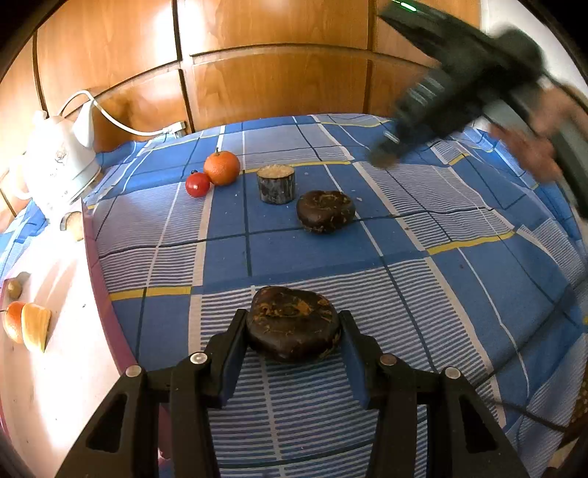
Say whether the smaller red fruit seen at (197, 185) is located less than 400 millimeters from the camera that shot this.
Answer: Yep.
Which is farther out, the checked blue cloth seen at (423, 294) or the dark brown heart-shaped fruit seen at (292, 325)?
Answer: the checked blue cloth
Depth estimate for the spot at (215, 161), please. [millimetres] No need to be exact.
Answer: Close to 206 millimeters.
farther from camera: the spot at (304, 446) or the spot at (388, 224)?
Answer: It's the spot at (388, 224).
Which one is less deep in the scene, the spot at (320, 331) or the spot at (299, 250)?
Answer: The nearer one is the spot at (320, 331).
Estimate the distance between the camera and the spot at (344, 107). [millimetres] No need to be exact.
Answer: Somewhere near 418 millimeters.
